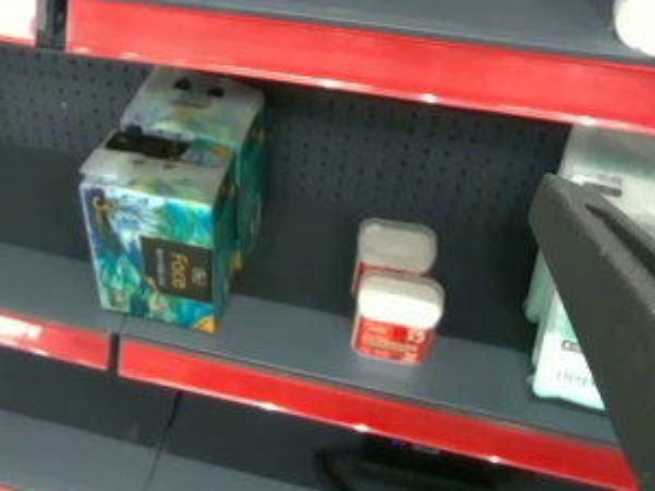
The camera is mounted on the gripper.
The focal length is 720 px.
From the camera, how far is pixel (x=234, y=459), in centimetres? 101.6cm
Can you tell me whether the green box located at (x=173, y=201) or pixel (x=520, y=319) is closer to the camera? the green box located at (x=173, y=201)
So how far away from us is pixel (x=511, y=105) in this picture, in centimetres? 47.9cm
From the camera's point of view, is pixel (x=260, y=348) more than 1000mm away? nope
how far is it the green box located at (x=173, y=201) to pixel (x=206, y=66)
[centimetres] 18.2cm
